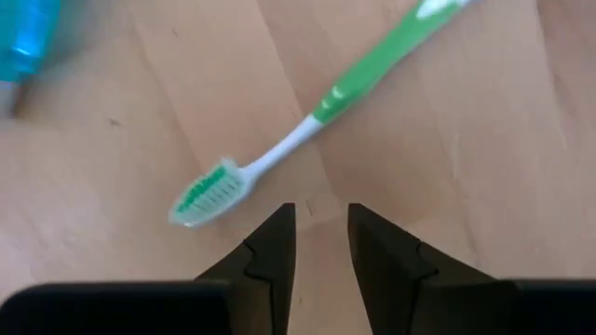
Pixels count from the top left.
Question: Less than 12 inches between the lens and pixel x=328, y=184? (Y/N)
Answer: Y

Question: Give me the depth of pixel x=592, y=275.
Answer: 5.1 inches, roughly.

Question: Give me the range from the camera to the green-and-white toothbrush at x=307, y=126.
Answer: I'd say 4.6 inches.

